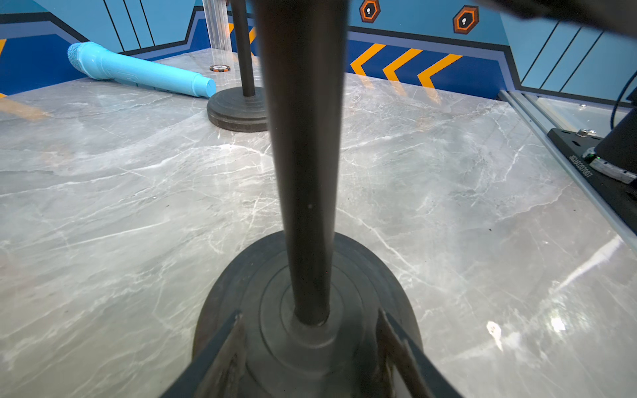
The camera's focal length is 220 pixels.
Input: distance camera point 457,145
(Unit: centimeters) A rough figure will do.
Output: 29 centimeters
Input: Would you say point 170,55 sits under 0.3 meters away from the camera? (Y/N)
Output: N
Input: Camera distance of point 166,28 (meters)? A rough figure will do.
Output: 0.53 meters
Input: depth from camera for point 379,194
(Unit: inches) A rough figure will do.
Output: 8 inches
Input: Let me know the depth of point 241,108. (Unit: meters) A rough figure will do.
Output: 0.28 meters
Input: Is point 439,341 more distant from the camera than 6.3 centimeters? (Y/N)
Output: Y
